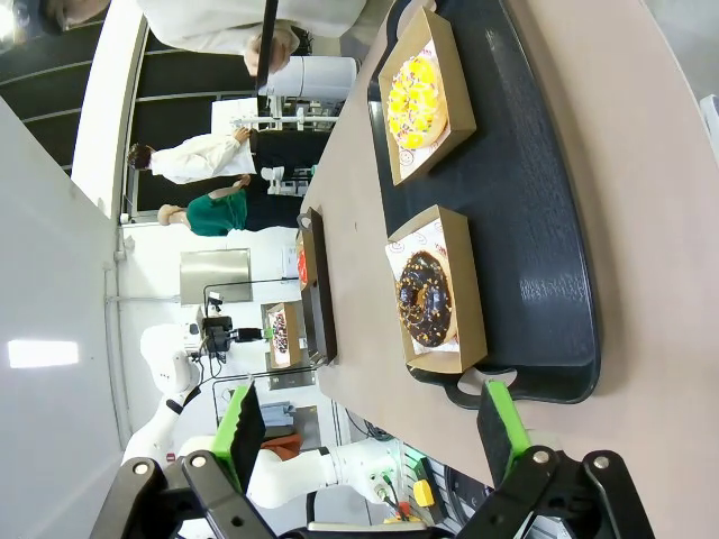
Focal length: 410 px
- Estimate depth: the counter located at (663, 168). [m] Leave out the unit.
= 0.17
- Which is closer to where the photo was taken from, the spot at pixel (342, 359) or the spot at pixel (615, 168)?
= spot at pixel (615, 168)
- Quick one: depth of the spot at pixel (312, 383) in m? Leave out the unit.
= 4.25
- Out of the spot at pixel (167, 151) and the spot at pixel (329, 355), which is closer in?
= spot at pixel (329, 355)
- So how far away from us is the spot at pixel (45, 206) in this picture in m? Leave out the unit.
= 2.31
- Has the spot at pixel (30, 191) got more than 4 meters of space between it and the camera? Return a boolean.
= false
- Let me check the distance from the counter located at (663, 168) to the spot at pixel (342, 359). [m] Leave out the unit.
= 0.77
